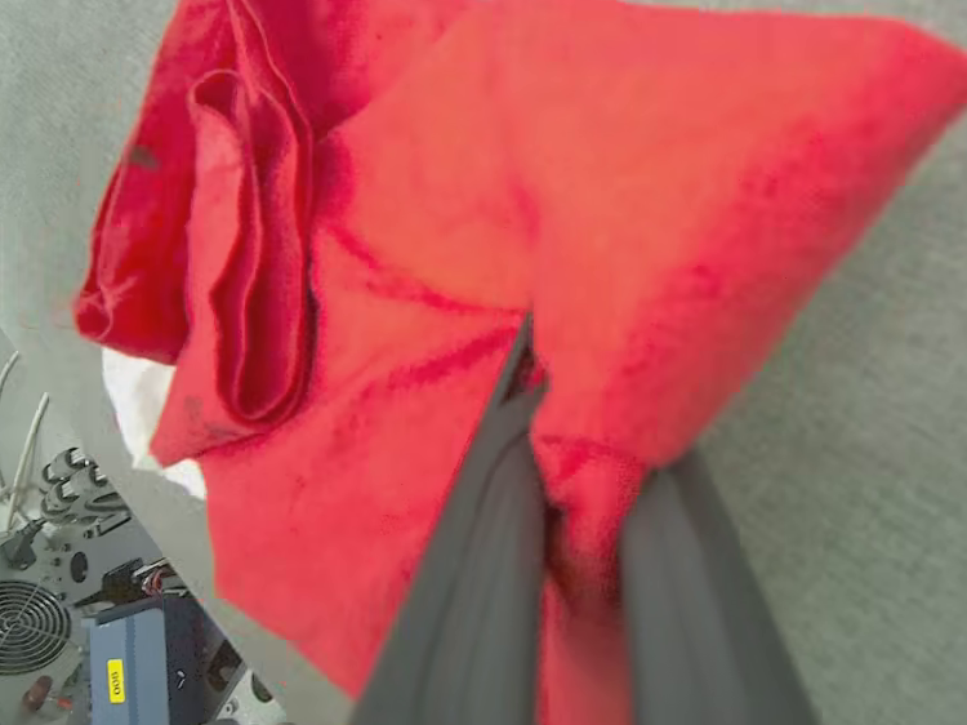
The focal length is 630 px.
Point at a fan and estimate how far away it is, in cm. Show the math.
Position in the image: (9, 626)
Endpoints: (9, 579), (9, 675)
Apparent span = 675 - 579 = 96 px
Physical span: about 10.0 cm
Distance from the camera = focal length * physical span / apparent span = 630 * 10.0 / 96 = 65.6 cm
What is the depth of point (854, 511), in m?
0.130
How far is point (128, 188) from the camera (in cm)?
16.6
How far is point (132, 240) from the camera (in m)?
0.165
